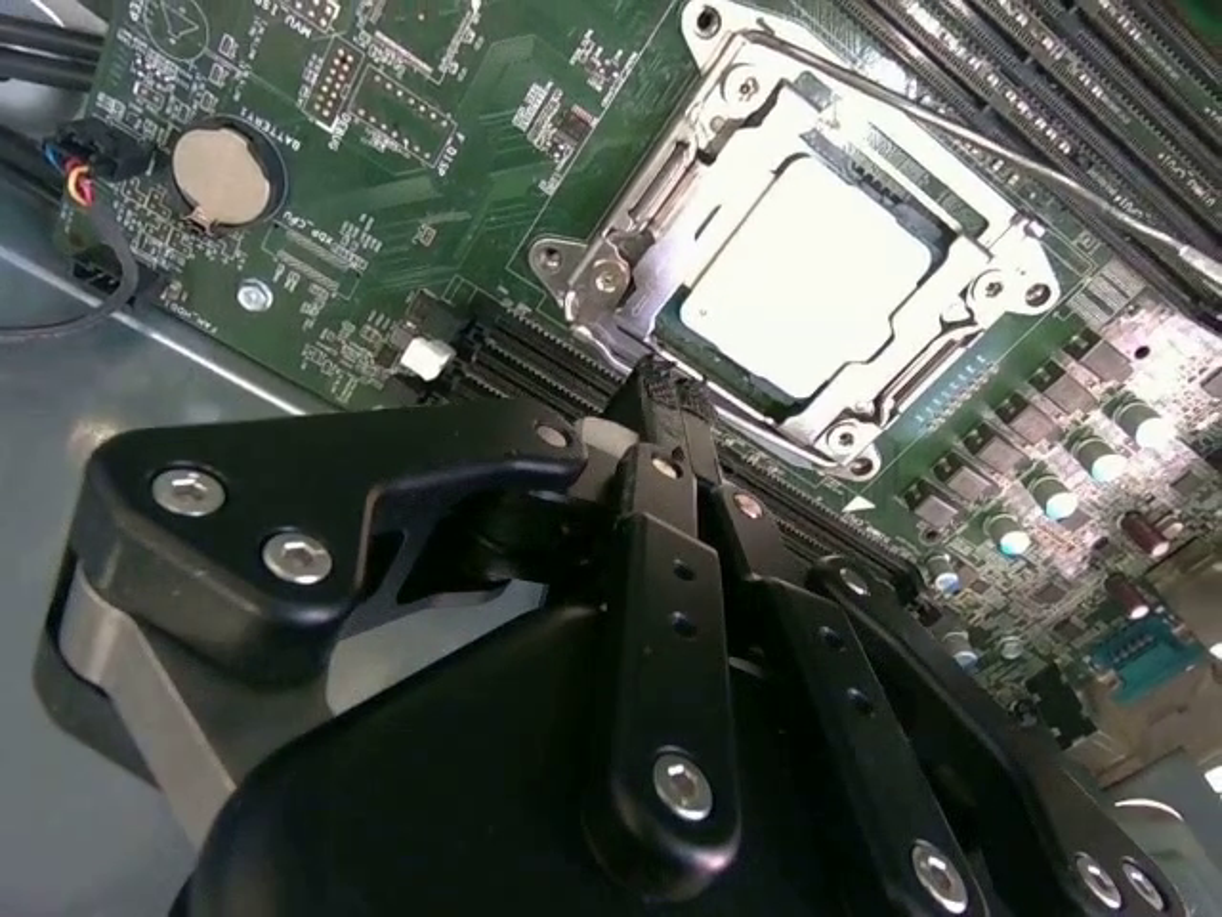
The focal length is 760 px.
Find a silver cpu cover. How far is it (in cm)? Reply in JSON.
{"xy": [993, 287], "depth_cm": 16.4}
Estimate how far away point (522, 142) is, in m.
0.15
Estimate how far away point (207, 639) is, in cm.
6.7
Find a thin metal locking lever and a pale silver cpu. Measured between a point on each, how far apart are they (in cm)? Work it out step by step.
Thin metal locking lever: pixel (1070, 182), depth ~ 15.5 cm
Pale silver cpu: pixel (812, 258), depth ~ 15.8 cm
Difference in the image plane ~ 5.5 cm
Depth difference = 15.8 - 15.5 = 0.3 cm
Straight-line distance = sqrt(difference in the image plane**2 + depth difference**2) = sqrt(5.5**2 + 0.3**2) = 5.5 cm
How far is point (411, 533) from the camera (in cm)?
9.2
